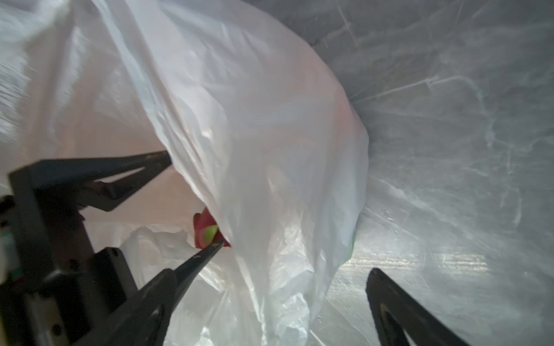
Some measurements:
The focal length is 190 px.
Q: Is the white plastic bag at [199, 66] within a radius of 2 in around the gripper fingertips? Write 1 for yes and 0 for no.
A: 0
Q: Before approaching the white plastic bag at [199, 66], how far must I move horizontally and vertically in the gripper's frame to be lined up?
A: left: 1.1 in, up: 3.4 in
